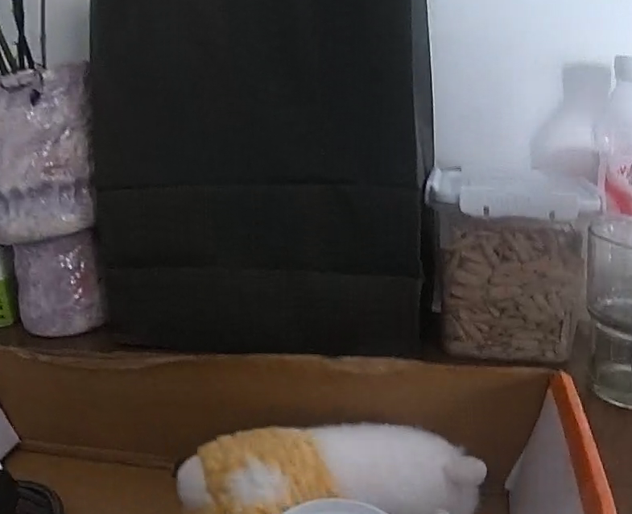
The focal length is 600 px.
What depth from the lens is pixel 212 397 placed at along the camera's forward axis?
28.6 centimetres

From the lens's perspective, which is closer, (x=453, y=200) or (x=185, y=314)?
(x=453, y=200)

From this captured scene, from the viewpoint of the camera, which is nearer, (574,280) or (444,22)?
(574,280)

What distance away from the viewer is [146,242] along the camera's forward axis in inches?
18.22

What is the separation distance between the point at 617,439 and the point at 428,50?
31.7cm

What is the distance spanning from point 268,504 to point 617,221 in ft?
1.07

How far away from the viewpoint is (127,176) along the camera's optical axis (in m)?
0.46

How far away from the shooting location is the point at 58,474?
0.988 feet

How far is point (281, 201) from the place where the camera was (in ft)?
1.39

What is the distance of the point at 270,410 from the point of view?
28.0 cm

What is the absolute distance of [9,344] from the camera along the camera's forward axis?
0.51 meters

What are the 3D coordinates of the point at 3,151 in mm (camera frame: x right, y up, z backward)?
(-261, 101, -456)

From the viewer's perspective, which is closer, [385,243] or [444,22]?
[385,243]

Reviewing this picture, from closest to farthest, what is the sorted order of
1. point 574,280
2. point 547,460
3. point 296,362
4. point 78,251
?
1. point 547,460
2. point 296,362
3. point 574,280
4. point 78,251

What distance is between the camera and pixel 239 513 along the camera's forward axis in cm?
18.8

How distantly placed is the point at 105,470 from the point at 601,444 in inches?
11.32

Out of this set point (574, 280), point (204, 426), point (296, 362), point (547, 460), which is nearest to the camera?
point (547, 460)

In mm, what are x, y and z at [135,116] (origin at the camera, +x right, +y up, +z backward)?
(-137, 112, -440)

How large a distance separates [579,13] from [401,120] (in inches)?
8.03

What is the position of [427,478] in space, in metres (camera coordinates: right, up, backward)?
(0.043, -0.083, -0.213)

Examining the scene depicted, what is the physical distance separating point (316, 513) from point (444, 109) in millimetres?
422

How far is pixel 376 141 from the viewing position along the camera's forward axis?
38.8cm

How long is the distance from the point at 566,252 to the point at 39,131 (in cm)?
41.5
